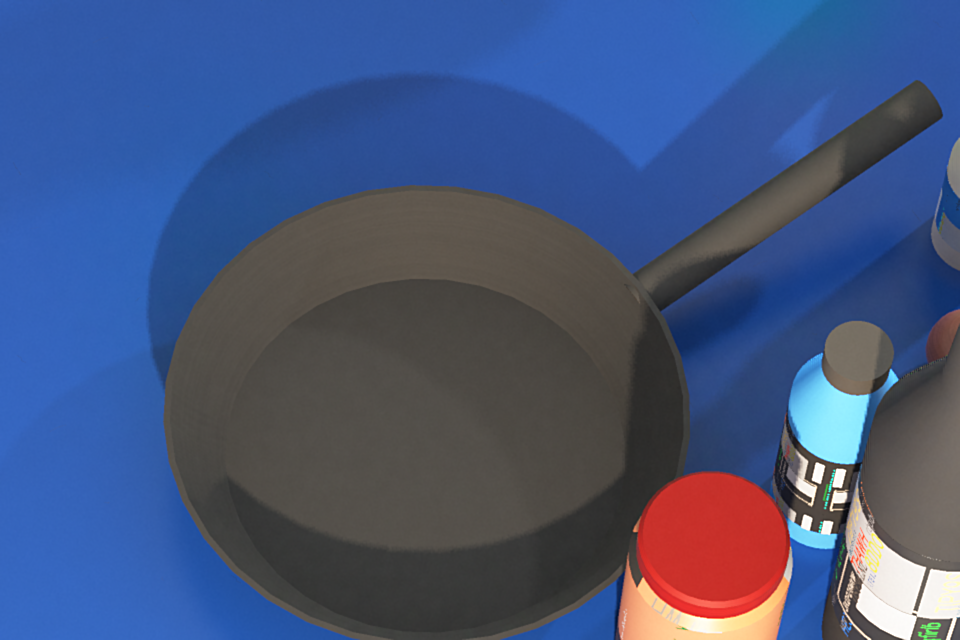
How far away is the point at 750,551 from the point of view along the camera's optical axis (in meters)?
1.617

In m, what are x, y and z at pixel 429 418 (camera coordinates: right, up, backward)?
(-0.024, -0.046, -1.784)

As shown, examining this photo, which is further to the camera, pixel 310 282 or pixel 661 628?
pixel 310 282

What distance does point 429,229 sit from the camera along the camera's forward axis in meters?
1.808

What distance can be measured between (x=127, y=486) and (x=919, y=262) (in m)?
0.396

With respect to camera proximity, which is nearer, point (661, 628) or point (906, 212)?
point (661, 628)

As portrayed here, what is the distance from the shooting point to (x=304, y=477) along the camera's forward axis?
1766mm

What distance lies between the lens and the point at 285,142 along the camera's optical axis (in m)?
1.862

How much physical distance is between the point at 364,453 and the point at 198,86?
221 mm

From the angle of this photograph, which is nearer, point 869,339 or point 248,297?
point 869,339

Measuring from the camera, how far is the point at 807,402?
1.676m

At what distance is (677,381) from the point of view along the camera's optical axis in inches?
69.00

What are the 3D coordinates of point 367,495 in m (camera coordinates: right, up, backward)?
(-0.052, -0.081, -1.762)

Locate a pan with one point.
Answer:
(453, 397)

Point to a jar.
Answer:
[707,563]

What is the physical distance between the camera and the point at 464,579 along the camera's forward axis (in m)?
1.743

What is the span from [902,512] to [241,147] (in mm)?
438

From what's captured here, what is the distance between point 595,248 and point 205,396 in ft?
0.638

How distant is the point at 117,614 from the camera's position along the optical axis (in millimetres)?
1733
